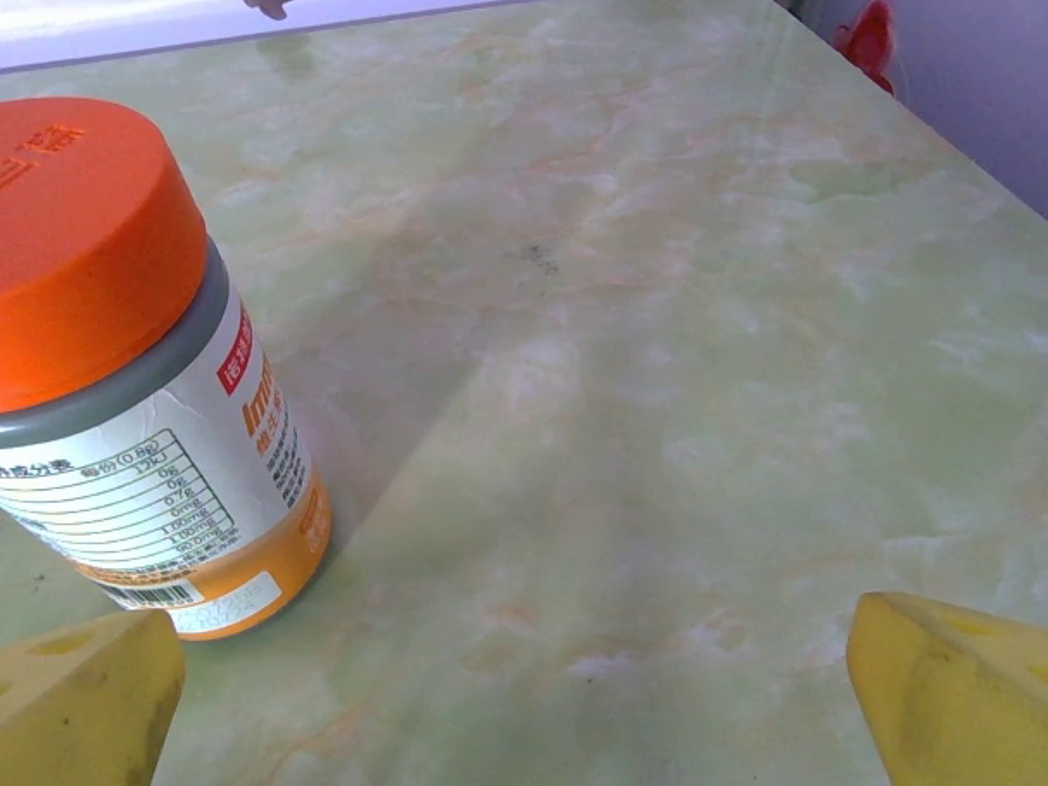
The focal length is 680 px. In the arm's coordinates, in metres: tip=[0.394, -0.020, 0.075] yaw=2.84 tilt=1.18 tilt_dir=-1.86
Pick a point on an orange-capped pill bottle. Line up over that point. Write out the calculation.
Orange-capped pill bottle: pixel (118, 413)
Where the gripper would land: (525, 755)
Gap right in the image ~ -0.056 m
Gap up in the image ~ 0.025 m
Image right, in the arm's axes = (cos(yaw), sin(yaw)) = (cos(2.84), sin(2.84)) = (-0.955, 0.297)
Image up, in the arm's axes = (-sin(yaw), cos(yaw)) = (-0.297, -0.955)
Move = gap right * image right + gap up * image up = -0.056 * (-0.955, 0.297) + 0.025 * (-0.297, -0.955) = (0.046, -0.041) m
Target = tip + move = (0.394, -0.020) + (0.046, -0.041) = (0.440, -0.061) m
Length of the move = sqrt(0.046**2 + (-0.041)**2) = 0.062 m
Already lined up (within 0.02 m)? 0.062 >= 0.02, so no
